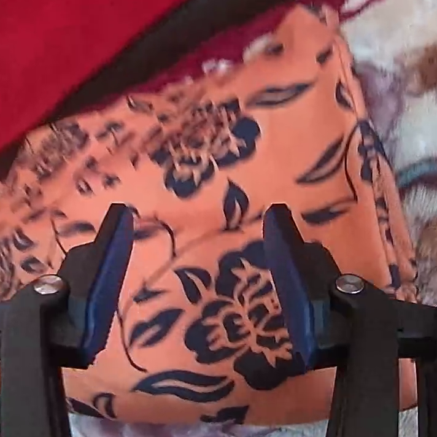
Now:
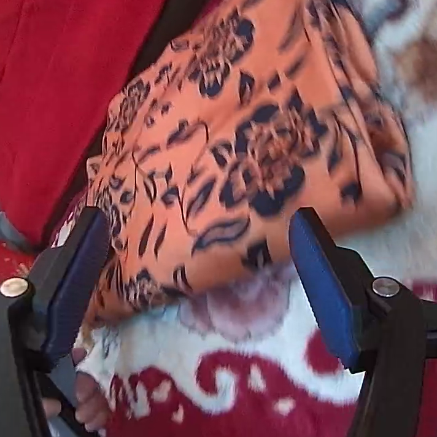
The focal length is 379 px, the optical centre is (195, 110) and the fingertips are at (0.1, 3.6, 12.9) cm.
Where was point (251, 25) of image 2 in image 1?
[256, 129]
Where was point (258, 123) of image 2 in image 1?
[253, 264]
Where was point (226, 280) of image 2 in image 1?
[167, 422]
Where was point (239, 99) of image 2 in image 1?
[223, 218]
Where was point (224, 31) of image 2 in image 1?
[211, 118]
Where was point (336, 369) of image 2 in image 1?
out of view
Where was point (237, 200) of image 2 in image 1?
[215, 351]
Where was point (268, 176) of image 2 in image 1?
[267, 338]
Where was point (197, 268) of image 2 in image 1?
[133, 404]
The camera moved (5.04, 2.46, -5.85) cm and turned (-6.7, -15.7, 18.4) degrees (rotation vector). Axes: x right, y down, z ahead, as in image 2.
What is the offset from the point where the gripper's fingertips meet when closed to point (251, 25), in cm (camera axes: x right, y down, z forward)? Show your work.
Match in image 1: (256, 129)
Lens distortion: small
Corrected for the turn = (256, 129) rotated by (6.7, 15.7, -18.4) degrees = (365, 45)
Parallax in x = 365 - 251 = 114 px
Pixels from centre = 365 - 195 = 170 px
Depth = (focal length * move right - pixels from centre * move ahead) / parallax = (379 * 5.04 - 170 * (-5.85)) / 114 = (1910.16 - (-994.5)) / 114 = 2904.66 / 114 = 25.5 cm
Right of the camera = (x - centre x) * depth / focal length = (251 - 195) * 25.5 / 379 = 3.8 cm
Down from the camera = (y - centre y) * depth / focal length = (25 - 110) * 25.5 / 379 = -5.7 cm
Offset = (right, down, depth) - fingertips = (3.8, -5.7, 25.5) - (0.1, 3.6, 12.9) = (3.7, -9.3, 12.6) cm
Between the fingers? no
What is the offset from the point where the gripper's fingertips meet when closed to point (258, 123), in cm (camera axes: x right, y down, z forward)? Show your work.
Match in image 1: (253, 264)
Lens distortion: large, but it mostly cancels out here
Corrected for the turn = (253, 264) rotated by (6.7, 15.7, -18.4) degrees = (404, 183)
Parallax in x = 404 - 258 = 146 px
Pixels from centre = 404 - 195 = 209 px
Depth = (focal length * move right - pixels from centre * move ahead) / parallax = (379 * 5.04 - 209 * (-5.85)) / 146 = (1910.16 - (-1222.65)) / 146 = 3132.81 / 146 = 21.5 cm
Right of the camera = (x - centre x) * depth / focal length = (258 - 195) * 21.5 / 379 = 3.6 cm
Down from the camera = (y - centre y) * depth / focal length = (123 - 110) * 21.5 / 379 = 0.7 cm
Offset = (right, down, depth) - fingertips = (3.6, 0.7, 21.5) - (0.1, 3.6, 12.9) = (3.5, -2.9, 8.6) cm
Between the fingers? no
